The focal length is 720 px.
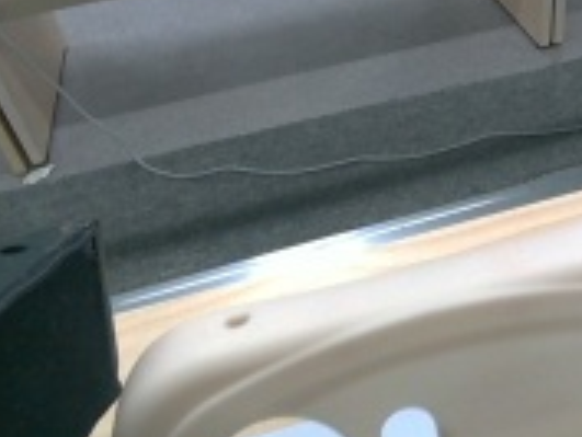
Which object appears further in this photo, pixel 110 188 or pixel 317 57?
pixel 317 57

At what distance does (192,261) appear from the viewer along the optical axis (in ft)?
4.480

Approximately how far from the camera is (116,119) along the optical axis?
1758 mm

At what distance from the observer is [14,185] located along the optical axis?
1.635 m

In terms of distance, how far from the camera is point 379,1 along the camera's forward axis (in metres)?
1.963

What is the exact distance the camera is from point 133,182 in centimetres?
156.5

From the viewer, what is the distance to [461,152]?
1.425m

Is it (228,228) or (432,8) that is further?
(432,8)

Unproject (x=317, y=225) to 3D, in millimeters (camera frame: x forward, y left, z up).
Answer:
(1362, -55, -12)

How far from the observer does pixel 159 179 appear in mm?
1554

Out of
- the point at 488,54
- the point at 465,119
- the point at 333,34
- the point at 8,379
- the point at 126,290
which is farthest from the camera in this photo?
the point at 333,34

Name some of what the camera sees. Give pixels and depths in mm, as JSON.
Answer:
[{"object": "beige phone case", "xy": [478, 405], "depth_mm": 85}]

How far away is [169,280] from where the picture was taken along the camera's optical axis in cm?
134.4

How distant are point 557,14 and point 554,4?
0.033 m

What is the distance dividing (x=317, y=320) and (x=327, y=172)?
138.7 cm

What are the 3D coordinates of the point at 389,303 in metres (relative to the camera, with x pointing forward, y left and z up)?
(0.082, -0.012, -0.010)

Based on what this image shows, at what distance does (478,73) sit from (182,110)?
27.71 inches

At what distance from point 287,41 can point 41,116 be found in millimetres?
631
